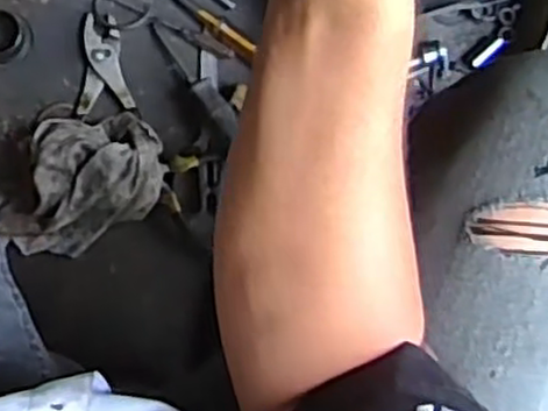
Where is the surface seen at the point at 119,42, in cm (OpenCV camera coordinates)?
(-15.8, -16.7, 84.1)

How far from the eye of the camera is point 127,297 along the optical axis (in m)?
0.844

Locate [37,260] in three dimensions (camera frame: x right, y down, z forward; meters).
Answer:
(-0.239, 0.055, 0.835)

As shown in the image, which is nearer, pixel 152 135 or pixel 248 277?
pixel 248 277

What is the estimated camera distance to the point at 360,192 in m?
0.349

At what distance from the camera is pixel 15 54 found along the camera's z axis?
0.828 meters

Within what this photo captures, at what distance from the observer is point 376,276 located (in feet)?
1.238

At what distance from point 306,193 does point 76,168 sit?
45.1 cm

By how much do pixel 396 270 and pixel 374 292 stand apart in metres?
0.018

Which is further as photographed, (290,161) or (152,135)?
(152,135)

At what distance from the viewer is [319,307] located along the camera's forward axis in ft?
1.236

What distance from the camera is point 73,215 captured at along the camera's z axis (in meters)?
0.778

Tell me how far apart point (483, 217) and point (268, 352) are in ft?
0.418

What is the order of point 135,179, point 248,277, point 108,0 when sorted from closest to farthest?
point 248,277 < point 135,179 < point 108,0

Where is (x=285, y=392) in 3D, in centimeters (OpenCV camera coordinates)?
(0.5, 8.9, 40.1)

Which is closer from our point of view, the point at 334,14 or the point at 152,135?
the point at 334,14

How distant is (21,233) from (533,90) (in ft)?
1.734

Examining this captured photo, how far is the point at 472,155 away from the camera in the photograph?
0.433m

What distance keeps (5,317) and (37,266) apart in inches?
13.09

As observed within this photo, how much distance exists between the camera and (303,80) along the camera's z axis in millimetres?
327

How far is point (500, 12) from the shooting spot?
34.71 inches

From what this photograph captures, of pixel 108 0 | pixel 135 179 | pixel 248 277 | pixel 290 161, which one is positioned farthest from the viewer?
pixel 108 0

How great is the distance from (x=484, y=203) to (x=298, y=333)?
0.118 meters
